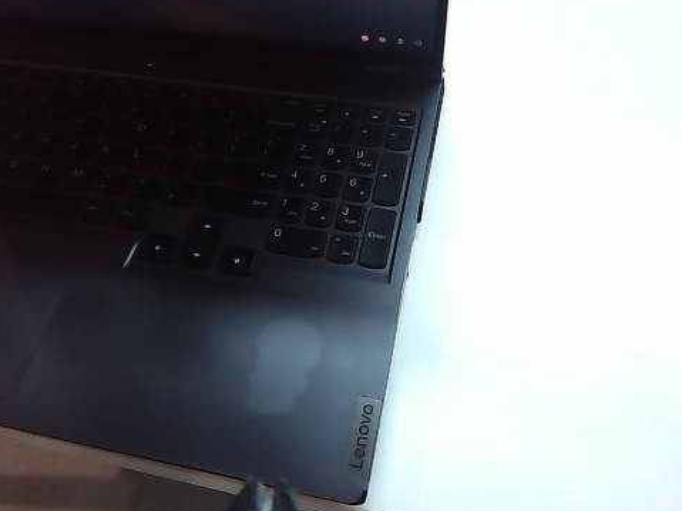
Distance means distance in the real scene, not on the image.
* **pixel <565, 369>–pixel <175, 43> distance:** 11.2 in
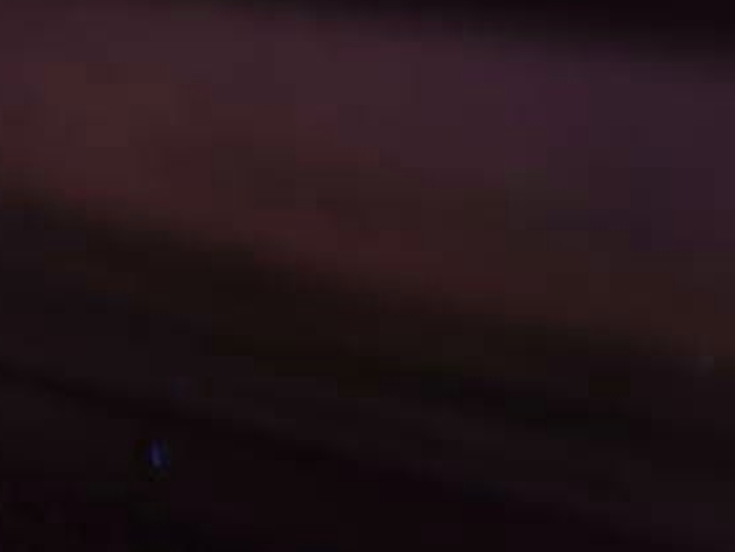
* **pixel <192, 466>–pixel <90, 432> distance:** 1.1 in
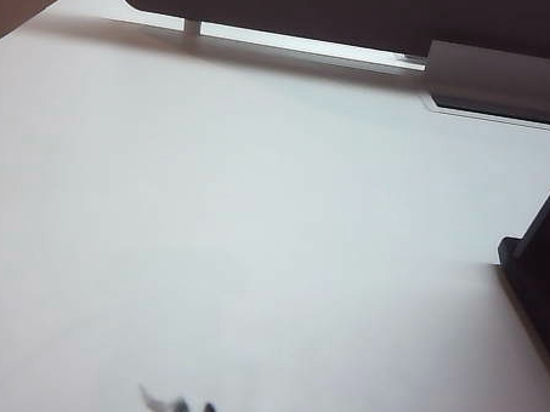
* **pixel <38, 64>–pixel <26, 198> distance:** 10.3 in
